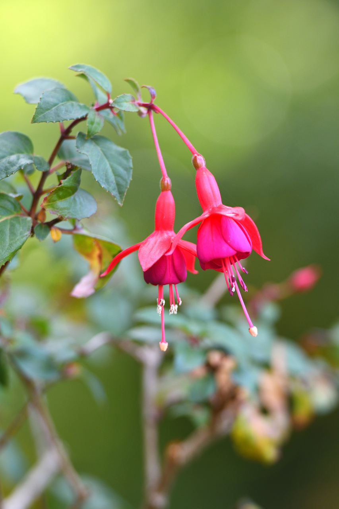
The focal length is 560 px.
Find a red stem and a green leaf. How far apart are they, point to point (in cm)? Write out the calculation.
Red stem: pixel (157, 144), depth ≈ 18.2 cm
Green leaf: pixel (107, 164), depth ≈ 18.4 cm
Difference in the image plane ≈ 1.7 cm
Depth difference = 18.4 - 18.2 = 0.2 cm
Straight-line distance = √(difference in the image plane² + depth difference²) = √(1.7² + 0.2²) = 1.7 cm
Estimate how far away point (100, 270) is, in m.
0.21
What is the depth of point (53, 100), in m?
0.18
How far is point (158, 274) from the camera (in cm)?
18.3
